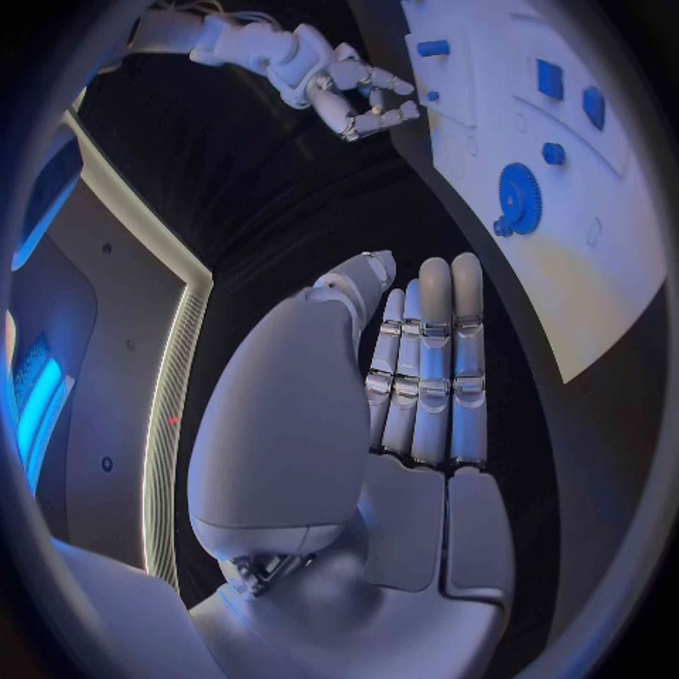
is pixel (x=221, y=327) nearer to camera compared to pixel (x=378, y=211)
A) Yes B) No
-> B
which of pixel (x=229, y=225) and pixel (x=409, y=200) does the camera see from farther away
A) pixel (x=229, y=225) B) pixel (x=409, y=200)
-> A
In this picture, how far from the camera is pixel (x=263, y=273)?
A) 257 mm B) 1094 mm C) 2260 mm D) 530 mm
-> B
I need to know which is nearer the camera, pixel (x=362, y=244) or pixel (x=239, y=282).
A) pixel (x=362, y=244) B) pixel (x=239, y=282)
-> A
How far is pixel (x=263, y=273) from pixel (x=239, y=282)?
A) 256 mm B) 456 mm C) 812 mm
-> A
